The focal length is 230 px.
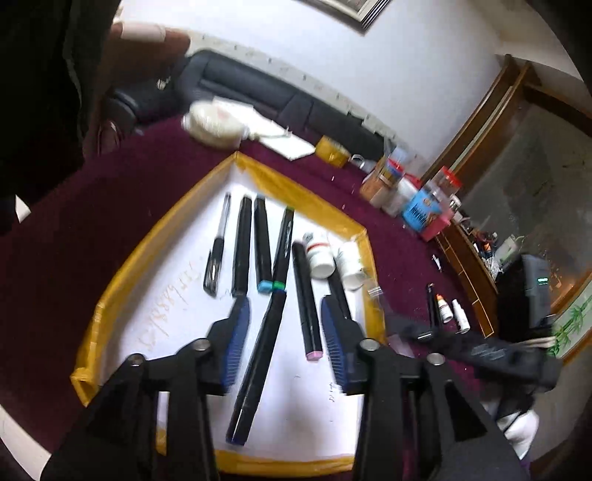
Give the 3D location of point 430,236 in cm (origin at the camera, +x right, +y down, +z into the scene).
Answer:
(48.1, -2.4, 64.4)

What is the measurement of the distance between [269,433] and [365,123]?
1935 millimetres

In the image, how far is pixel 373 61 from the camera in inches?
48.29

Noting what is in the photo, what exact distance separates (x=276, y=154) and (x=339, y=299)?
355mm

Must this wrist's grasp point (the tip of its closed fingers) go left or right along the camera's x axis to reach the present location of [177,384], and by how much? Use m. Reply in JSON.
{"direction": "left", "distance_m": 0.035}

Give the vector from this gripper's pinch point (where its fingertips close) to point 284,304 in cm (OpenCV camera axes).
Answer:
(0.0, 2.2, 7.6)

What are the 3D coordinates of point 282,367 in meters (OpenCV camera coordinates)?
(-0.002, 0.104, 0.171)

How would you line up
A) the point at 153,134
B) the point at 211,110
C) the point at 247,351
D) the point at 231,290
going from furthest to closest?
the point at 211,110 > the point at 153,134 > the point at 231,290 > the point at 247,351

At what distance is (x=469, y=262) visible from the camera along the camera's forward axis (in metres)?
0.94

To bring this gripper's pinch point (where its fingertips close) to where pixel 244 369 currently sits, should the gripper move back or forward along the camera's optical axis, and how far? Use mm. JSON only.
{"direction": "forward", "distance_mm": 24}

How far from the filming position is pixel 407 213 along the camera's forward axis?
604mm

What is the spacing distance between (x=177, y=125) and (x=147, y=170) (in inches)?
6.55

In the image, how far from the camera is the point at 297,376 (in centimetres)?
17.1

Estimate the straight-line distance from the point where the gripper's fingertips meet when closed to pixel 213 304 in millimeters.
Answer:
79

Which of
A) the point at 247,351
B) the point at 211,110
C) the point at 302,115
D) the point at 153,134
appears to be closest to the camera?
the point at 247,351

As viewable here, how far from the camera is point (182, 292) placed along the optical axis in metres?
0.17

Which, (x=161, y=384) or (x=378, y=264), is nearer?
(x=161, y=384)

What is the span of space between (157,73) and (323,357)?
5.633 ft

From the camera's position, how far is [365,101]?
57.36 inches

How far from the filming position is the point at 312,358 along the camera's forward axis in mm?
185

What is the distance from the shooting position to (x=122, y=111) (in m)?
0.81

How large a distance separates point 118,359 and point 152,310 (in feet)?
0.16

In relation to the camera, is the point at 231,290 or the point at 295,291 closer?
the point at 231,290

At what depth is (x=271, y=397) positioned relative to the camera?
0.485ft

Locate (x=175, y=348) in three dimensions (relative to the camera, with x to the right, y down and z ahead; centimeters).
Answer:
(-7.9, 7.6, 13.8)

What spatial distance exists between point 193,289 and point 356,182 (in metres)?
0.60

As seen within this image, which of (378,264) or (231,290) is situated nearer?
(231,290)
